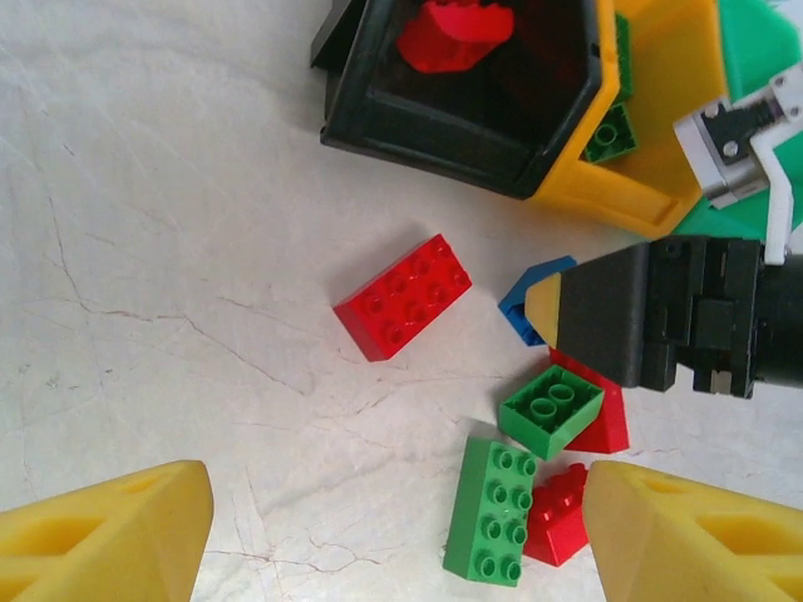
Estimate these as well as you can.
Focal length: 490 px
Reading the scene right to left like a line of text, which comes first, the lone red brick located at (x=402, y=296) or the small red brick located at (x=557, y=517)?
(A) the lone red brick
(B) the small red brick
B

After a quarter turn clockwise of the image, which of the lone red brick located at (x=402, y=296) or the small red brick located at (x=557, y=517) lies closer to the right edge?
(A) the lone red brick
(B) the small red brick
A

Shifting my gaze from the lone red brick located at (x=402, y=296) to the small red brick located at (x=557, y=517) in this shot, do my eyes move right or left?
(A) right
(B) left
A

